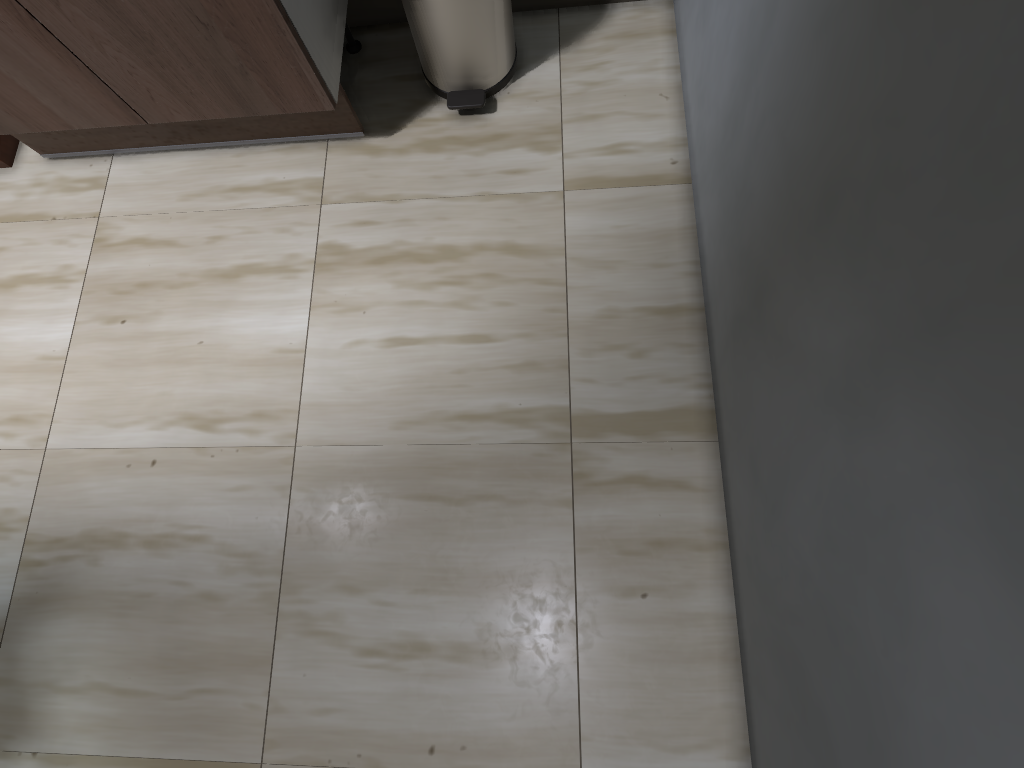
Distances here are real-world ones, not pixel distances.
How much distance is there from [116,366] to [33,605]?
53.1 centimetres

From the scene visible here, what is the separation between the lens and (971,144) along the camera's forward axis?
380mm

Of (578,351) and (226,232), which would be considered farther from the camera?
(226,232)

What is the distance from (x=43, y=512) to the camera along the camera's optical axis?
108.7cm

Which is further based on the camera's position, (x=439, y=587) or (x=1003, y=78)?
(x=439, y=587)

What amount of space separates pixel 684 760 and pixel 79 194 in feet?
6.259

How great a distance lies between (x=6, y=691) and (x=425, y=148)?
148.6cm

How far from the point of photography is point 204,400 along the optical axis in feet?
3.664

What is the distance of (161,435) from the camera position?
1.106 metres

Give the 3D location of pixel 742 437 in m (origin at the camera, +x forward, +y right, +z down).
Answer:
(0.862, 0.406, 0.094)

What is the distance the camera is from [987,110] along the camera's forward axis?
366 millimetres

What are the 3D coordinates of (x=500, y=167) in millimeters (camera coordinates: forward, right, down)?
(1194, -28, -528)

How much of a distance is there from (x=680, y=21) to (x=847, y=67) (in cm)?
86.3

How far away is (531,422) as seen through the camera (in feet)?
3.398

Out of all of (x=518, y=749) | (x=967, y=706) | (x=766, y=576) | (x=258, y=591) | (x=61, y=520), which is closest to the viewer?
(x=967, y=706)

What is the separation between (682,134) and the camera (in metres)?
1.170

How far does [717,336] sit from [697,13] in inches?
28.21

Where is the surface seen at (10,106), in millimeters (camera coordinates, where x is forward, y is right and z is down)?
(1082, -1109, -613)

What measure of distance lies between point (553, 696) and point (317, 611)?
0.489m

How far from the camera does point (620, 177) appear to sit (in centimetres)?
115.8

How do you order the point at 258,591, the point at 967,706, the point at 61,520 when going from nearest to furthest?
the point at 967,706 → the point at 258,591 → the point at 61,520

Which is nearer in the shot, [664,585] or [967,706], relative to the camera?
[967,706]

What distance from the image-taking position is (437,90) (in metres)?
1.244
